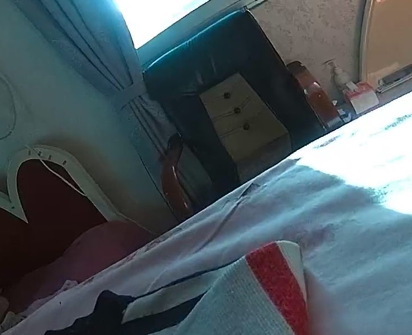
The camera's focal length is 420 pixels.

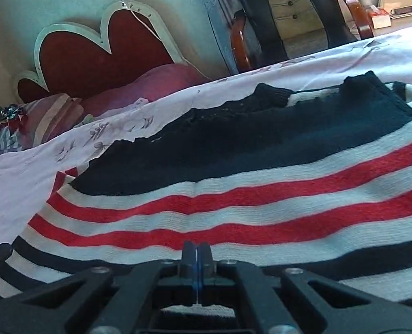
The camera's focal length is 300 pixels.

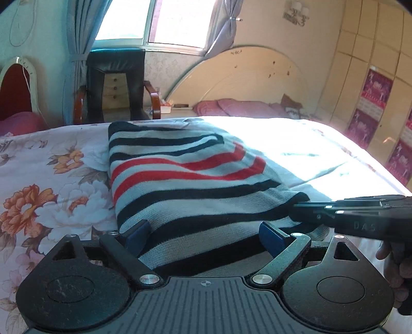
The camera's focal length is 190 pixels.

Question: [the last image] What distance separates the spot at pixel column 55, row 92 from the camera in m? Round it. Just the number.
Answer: 1.0

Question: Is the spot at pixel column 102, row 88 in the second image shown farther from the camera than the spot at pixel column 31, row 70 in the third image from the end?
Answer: Yes.

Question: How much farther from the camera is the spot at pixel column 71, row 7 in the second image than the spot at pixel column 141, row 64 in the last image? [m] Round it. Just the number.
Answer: 0.4

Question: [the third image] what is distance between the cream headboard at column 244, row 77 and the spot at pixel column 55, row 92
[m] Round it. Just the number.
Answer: 1.7

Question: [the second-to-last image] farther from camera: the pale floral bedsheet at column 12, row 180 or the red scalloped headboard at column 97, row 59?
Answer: red scalloped headboard

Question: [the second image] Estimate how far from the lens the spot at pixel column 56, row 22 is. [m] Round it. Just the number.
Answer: 1.6

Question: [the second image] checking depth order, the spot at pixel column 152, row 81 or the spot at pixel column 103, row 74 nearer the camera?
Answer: spot at pixel column 152, row 81

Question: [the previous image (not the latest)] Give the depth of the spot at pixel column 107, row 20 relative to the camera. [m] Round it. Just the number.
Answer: 1.5

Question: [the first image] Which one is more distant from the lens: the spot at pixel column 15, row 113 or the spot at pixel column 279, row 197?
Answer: spot at pixel column 15, row 113

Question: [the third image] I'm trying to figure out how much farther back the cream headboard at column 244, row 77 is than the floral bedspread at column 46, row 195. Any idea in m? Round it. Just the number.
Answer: 1.4

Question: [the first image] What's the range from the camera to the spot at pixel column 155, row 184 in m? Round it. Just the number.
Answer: 1.6

